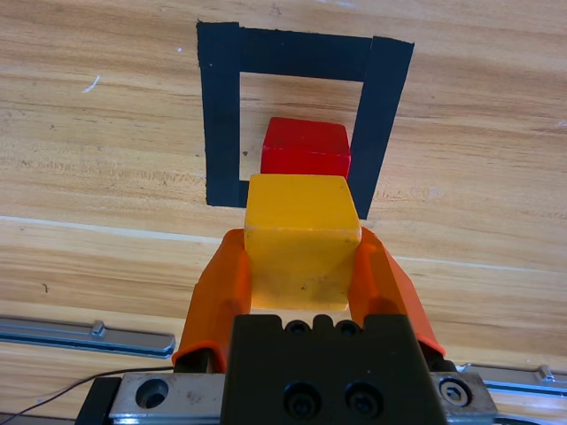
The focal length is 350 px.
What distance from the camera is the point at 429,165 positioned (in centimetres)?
19.6

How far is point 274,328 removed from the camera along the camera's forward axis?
0.254ft

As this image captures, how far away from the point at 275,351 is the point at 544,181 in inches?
8.00

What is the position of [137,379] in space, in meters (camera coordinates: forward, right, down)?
(0.079, -0.033, 0.037)

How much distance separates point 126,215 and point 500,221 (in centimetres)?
24.1

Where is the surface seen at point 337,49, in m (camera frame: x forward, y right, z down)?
(0.165, 0.026, -0.081)

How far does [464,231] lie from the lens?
0.221 metres

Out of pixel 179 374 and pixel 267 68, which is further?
pixel 267 68

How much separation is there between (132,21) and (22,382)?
400 millimetres

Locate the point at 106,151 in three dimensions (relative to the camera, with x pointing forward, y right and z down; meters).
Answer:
(0.204, -0.105, -0.040)

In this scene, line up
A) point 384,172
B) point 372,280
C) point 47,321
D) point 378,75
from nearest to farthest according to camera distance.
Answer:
1. point 372,280
2. point 378,75
3. point 384,172
4. point 47,321

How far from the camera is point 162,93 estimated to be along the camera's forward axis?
182 mm

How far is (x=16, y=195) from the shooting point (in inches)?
8.92

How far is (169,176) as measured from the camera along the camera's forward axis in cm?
21.1

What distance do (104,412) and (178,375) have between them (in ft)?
0.052

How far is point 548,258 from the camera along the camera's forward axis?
0.230 m

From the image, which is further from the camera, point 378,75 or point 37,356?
point 37,356

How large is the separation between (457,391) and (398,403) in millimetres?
24

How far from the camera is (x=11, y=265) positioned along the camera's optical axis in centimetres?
26.6

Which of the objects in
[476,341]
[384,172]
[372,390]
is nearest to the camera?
[372,390]

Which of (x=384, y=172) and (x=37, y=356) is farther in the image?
(x=37, y=356)

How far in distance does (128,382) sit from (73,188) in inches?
7.19

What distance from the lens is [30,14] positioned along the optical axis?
0.539 ft
